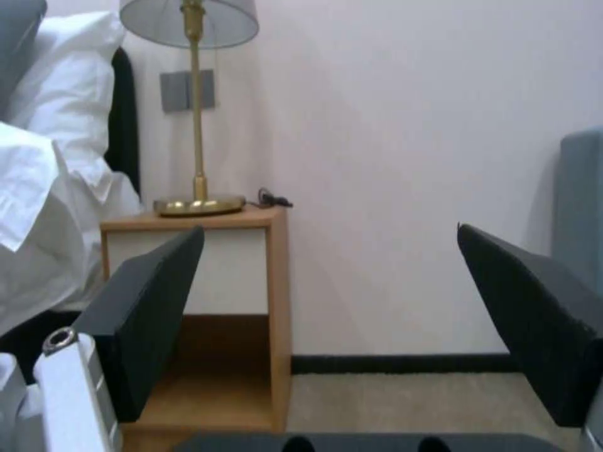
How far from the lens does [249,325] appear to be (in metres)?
1.000

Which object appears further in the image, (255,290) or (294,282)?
(294,282)

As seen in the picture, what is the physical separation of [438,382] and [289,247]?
567 millimetres

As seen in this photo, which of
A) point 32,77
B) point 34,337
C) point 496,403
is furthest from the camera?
point 496,403

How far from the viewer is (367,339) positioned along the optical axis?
39.98 inches

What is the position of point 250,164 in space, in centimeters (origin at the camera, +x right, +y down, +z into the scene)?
(-16.8, -15.5, 98.2)

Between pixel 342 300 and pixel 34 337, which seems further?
pixel 342 300

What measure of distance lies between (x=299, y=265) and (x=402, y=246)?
0.333 m

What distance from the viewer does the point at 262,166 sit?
3.217ft

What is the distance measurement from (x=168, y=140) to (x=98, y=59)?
241 millimetres

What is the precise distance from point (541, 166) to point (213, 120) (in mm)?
1015

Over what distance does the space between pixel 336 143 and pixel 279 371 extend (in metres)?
0.532

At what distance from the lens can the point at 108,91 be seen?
2.889 feet

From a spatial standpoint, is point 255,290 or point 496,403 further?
point 496,403

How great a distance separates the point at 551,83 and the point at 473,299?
0.530 meters

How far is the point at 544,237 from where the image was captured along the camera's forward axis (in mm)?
944

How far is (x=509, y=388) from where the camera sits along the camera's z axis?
92.0cm

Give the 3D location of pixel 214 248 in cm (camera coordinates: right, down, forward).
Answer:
(-19.1, 3.3, 66.4)

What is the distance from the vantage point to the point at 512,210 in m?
0.942

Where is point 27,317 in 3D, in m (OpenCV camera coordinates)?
(-0.468, 0.113, 0.518)

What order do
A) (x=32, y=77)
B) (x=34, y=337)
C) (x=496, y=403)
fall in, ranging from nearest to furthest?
(x=34, y=337)
(x=32, y=77)
(x=496, y=403)

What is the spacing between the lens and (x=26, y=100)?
74.4cm

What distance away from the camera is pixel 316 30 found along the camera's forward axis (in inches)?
36.51
